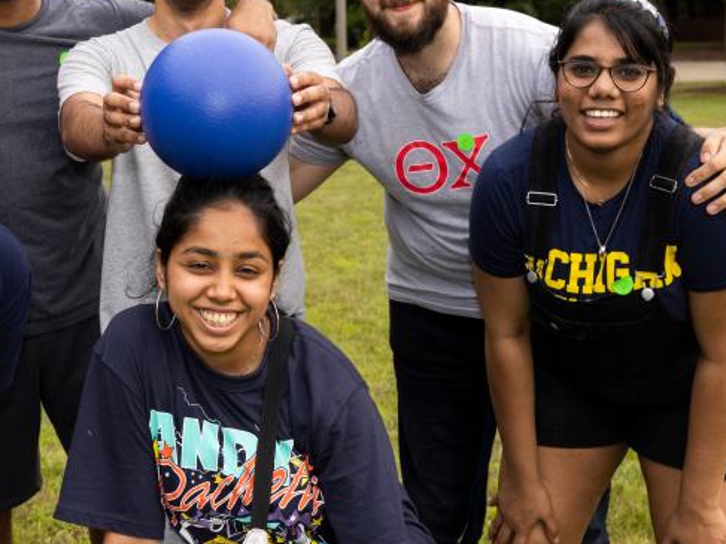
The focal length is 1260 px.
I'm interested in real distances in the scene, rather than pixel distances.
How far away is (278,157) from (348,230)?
26.3 ft

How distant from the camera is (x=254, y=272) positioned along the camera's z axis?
9.47ft

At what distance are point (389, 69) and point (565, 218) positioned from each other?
0.84 metres

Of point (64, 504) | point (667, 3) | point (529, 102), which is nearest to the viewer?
point (64, 504)

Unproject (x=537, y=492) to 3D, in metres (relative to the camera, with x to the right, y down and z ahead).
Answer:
(0.44, 0.57, 3.35)

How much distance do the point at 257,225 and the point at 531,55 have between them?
1.09 m

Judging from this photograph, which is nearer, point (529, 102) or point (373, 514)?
point (373, 514)

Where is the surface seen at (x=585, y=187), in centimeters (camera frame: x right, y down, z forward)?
(52, -20, 307)

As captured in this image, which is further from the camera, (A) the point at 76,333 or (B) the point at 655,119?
(A) the point at 76,333

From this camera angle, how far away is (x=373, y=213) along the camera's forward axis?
12.4 meters

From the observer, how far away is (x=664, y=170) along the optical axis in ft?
9.80

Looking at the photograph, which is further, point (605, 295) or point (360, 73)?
point (360, 73)

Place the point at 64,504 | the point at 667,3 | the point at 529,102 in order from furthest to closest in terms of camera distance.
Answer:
the point at 667,3, the point at 529,102, the point at 64,504

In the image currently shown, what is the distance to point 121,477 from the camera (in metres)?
2.93

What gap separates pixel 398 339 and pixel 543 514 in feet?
2.60

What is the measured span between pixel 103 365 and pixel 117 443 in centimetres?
19

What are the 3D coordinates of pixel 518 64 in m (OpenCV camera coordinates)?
(0.43, -0.58, 3.56)

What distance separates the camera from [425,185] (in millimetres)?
3622

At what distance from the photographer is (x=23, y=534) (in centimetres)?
501

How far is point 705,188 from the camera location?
9.58 ft

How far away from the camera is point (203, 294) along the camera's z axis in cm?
284

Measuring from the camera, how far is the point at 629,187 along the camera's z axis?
3.04 metres

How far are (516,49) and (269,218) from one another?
1034 millimetres
